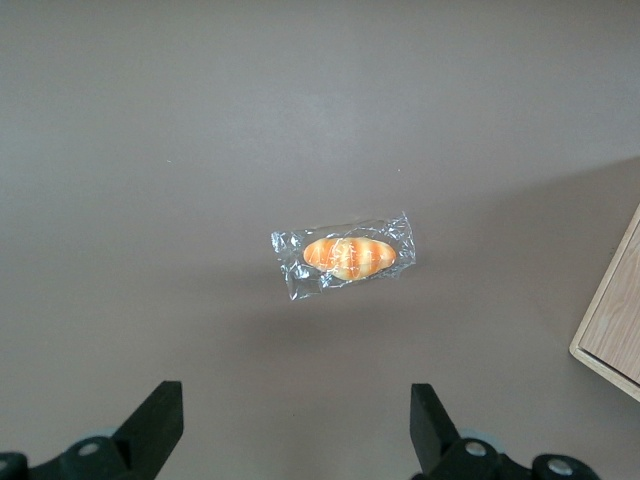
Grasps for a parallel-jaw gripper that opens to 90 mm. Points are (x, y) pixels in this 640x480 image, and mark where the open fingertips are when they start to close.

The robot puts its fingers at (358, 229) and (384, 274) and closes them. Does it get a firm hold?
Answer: Yes

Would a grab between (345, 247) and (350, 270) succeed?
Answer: No

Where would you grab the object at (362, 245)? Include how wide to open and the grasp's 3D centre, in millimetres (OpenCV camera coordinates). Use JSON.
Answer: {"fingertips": [[345, 229], [361, 285]], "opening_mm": 87, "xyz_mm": [45, 18, 566]}

